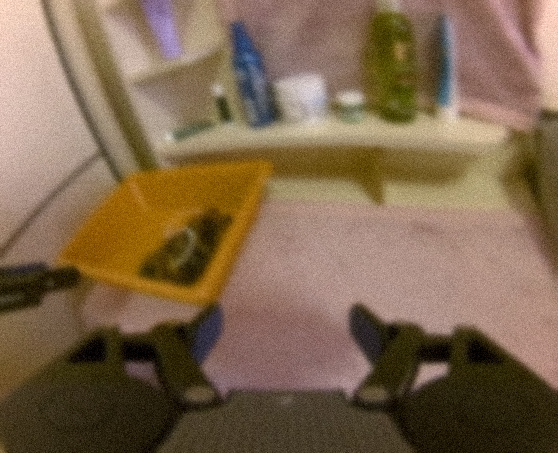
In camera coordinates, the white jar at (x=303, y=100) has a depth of 33.4 centimeters.
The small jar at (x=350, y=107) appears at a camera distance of 33.4 centimeters.
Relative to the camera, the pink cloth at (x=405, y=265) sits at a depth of 28.5 centimeters.
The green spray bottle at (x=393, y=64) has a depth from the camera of 27.5 centimeters.
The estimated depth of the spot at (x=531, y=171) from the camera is 32.7 centimeters.
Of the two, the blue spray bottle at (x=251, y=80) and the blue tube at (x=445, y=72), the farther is the blue spray bottle.
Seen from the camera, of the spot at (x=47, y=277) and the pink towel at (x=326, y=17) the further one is the pink towel at (x=326, y=17).
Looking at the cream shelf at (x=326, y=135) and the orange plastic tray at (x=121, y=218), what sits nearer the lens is the cream shelf.
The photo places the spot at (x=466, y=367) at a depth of 5.7 centimeters.
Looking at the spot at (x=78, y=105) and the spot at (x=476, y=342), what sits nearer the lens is the spot at (x=476, y=342).
